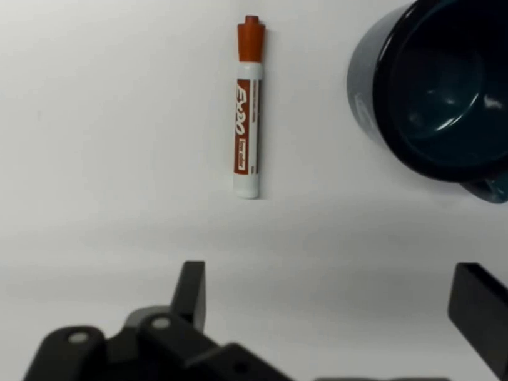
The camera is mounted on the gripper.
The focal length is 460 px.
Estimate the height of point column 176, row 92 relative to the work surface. about 0.0 centimeters
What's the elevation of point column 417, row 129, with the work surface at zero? about 1.8 centimeters
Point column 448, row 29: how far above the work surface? about 1.8 centimeters
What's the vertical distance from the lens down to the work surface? about 33.2 centimeters
